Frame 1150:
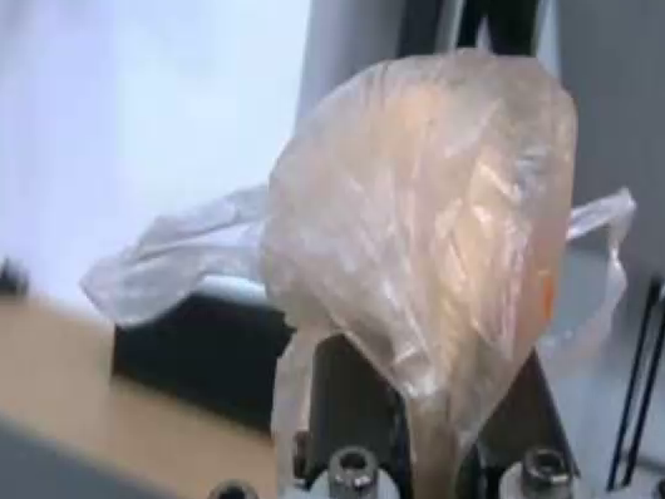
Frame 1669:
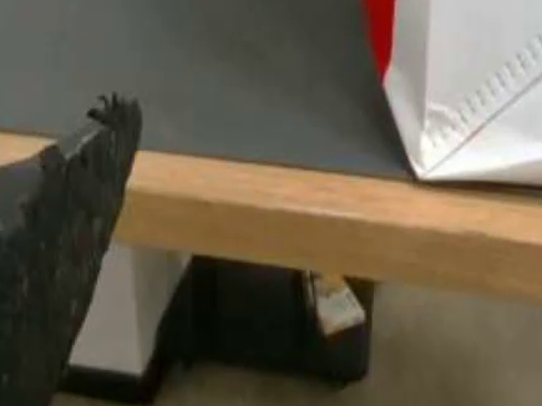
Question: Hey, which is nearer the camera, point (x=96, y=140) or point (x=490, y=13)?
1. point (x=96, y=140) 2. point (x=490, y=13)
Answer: 1. point (x=96, y=140)

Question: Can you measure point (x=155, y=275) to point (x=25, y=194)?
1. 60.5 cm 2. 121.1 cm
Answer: 2. 121.1 cm

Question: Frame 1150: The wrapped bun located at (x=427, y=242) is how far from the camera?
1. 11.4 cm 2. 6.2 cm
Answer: 1. 11.4 cm

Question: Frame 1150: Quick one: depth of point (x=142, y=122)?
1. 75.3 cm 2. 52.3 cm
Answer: 1. 75.3 cm

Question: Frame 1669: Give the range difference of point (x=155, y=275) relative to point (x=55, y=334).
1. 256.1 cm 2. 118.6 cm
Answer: 2. 118.6 cm

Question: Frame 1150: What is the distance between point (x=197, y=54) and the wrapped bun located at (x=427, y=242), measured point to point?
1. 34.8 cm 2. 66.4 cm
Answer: 2. 66.4 cm

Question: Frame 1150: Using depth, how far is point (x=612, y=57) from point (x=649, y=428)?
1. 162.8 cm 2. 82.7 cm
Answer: 1. 162.8 cm

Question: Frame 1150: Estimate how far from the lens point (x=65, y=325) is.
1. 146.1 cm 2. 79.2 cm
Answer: 2. 79.2 cm

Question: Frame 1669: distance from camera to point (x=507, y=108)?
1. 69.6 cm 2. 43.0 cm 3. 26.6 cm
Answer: 3. 26.6 cm

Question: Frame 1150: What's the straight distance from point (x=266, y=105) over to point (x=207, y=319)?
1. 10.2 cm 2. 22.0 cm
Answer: 2. 22.0 cm

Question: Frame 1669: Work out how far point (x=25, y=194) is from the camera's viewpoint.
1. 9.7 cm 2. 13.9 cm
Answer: 1. 9.7 cm

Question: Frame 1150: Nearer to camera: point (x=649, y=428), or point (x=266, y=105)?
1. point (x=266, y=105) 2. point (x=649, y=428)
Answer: 1. point (x=266, y=105)

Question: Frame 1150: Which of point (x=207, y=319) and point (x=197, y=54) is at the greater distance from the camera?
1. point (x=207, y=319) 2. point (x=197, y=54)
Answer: 2. point (x=197, y=54)

